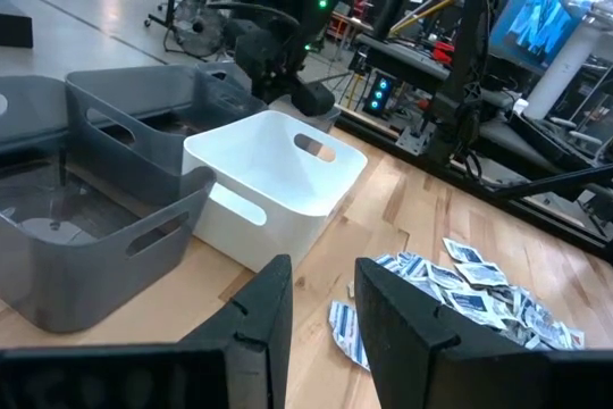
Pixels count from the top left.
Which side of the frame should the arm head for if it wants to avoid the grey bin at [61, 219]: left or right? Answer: right
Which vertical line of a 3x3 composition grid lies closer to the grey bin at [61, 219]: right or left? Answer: left
